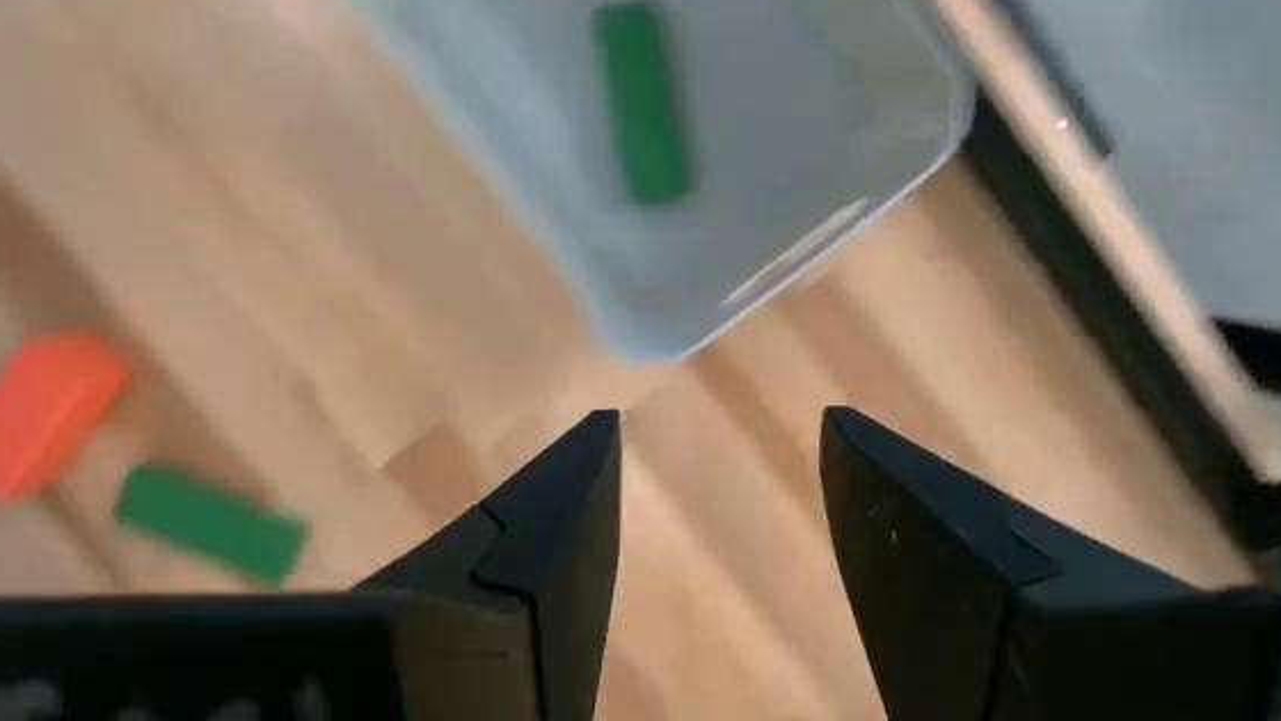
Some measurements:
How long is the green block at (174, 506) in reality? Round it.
About 8 cm.
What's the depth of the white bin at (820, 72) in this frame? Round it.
About 30 cm.
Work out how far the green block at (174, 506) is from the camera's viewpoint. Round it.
About 32 cm.
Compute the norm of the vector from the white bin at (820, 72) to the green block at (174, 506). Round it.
About 33 cm.
